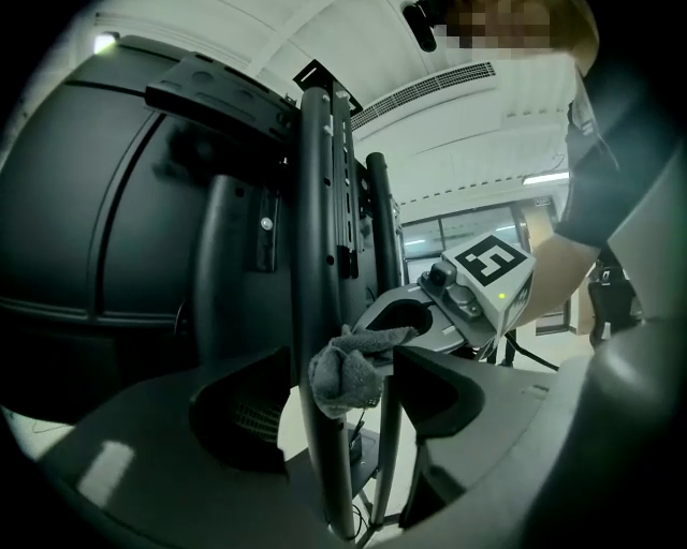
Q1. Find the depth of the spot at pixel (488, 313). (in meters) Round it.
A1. About 0.11 meters

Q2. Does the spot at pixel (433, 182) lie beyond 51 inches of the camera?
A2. Yes

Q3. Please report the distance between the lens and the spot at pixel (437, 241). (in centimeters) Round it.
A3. About 334 centimeters

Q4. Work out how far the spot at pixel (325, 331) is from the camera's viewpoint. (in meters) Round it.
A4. About 0.15 meters

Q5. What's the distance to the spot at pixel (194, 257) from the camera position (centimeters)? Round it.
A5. About 15 centimeters

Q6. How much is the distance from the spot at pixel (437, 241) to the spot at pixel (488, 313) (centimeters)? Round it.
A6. About 387 centimeters

